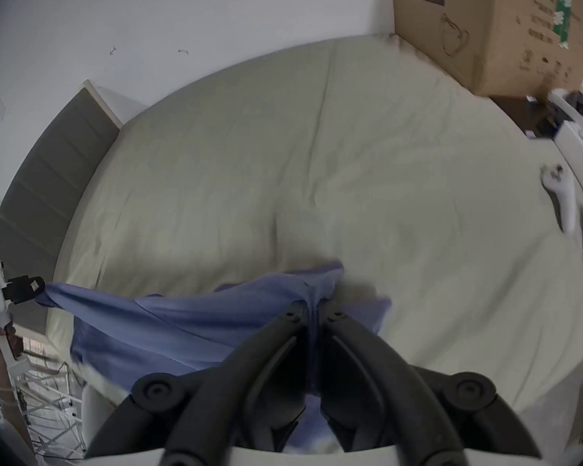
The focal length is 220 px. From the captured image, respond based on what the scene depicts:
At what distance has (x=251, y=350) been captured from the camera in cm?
7.0

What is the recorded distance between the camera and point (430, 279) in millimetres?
216

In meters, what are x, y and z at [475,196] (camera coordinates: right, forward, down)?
(0.263, 0.235, -0.046)

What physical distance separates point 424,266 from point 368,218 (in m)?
0.10

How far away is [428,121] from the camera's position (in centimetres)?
31.4

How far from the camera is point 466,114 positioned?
0.30m

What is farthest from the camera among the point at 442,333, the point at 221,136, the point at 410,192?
the point at 221,136

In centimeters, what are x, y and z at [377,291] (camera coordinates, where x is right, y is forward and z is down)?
(9.7, 23.0, 6.8)

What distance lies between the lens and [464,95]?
324 mm

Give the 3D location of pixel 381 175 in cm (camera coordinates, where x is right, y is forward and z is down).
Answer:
(13.1, 29.4, -8.3)

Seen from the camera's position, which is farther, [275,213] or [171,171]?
[171,171]

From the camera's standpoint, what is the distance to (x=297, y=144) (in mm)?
369

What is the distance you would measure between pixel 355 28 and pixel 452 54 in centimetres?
48.2

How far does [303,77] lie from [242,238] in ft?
1.58

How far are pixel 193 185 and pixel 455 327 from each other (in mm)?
478

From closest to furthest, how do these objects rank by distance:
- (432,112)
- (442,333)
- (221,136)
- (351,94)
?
(442,333) → (432,112) → (351,94) → (221,136)

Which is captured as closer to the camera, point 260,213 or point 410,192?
point 410,192

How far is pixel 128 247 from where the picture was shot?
0.39 m

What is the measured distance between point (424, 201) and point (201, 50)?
1.02 m

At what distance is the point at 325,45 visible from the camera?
60.5 cm

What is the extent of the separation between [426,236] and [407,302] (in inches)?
3.45

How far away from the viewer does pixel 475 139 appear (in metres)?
0.27

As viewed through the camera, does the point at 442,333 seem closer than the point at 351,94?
Yes
